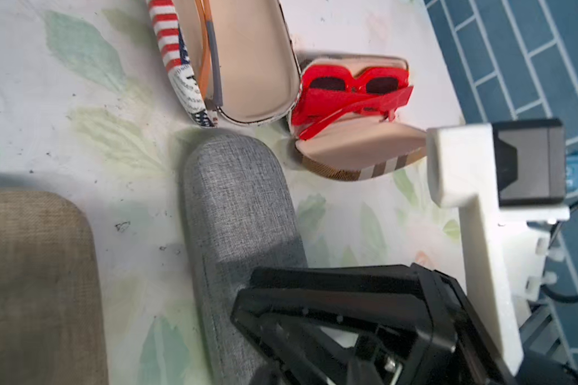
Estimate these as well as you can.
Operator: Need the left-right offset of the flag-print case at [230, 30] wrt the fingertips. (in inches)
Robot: left 2.3 inches
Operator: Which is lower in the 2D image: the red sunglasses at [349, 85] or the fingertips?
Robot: the fingertips
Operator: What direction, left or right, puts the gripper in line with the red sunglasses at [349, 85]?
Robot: right
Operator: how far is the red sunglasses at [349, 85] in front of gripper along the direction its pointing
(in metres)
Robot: 0.233 metres
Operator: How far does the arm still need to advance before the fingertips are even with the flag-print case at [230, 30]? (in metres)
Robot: 0.199 metres
